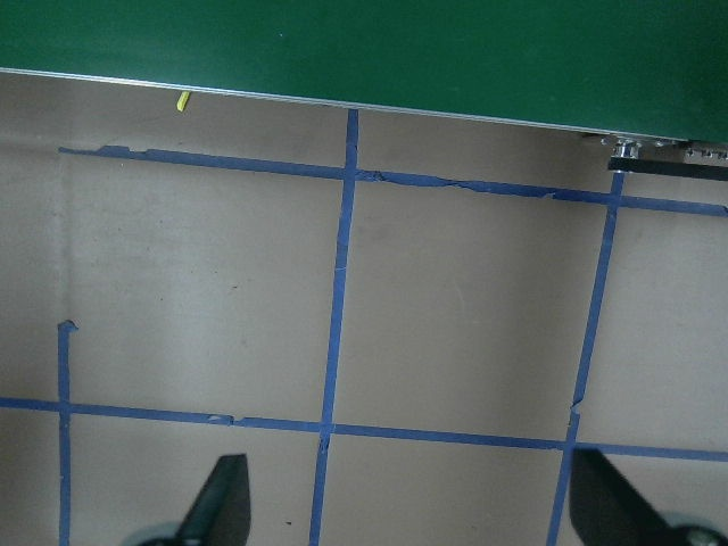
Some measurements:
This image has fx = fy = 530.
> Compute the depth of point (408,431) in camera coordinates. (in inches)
20.1in
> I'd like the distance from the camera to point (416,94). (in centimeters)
38.2cm
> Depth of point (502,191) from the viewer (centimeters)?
46.9cm
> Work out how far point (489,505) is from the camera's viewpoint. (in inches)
20.7in
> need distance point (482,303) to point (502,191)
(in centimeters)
10.3cm
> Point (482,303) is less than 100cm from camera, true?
yes
